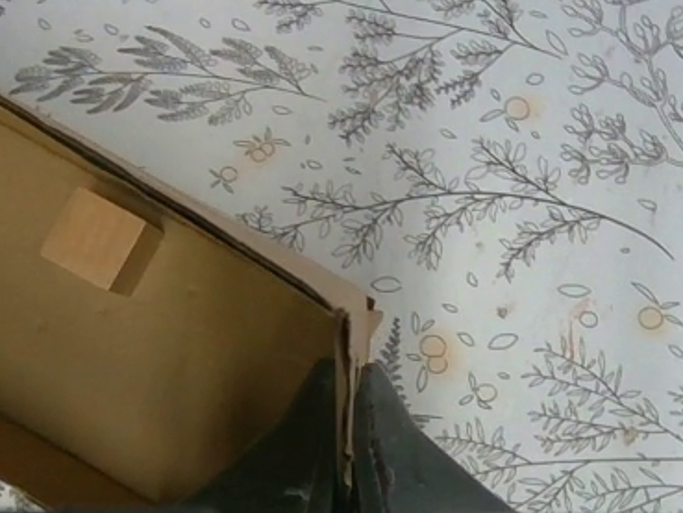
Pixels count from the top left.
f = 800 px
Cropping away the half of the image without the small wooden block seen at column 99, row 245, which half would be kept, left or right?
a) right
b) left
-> b
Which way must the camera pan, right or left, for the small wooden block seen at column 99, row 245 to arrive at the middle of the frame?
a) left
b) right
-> a
